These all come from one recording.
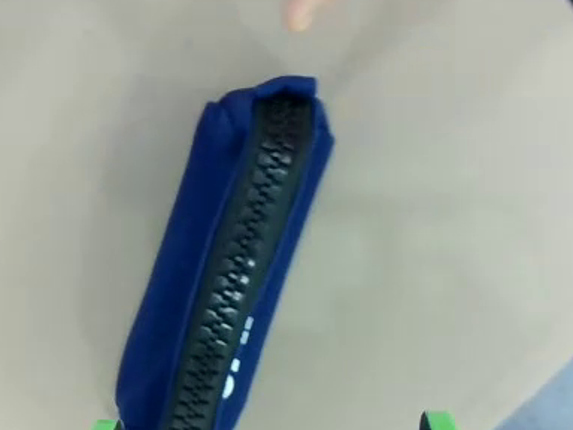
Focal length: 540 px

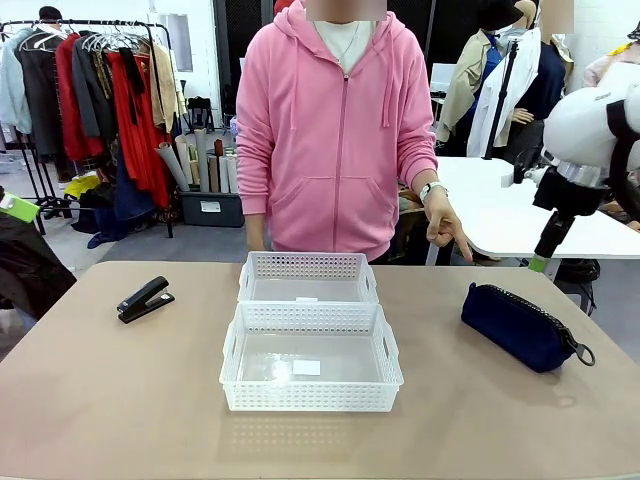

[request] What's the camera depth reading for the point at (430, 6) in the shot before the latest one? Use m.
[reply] Approx. 0.315 meters
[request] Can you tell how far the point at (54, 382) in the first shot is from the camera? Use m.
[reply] Approx. 0.324 meters
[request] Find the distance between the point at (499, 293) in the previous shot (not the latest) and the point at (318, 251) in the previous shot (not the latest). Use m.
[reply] Approx. 0.127 meters
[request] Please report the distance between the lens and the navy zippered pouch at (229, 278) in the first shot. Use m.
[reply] Approx. 0.231 meters
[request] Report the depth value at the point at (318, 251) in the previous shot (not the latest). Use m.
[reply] Approx. 0.328 meters
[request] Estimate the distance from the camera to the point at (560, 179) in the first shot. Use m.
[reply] Approx. 0.337 meters
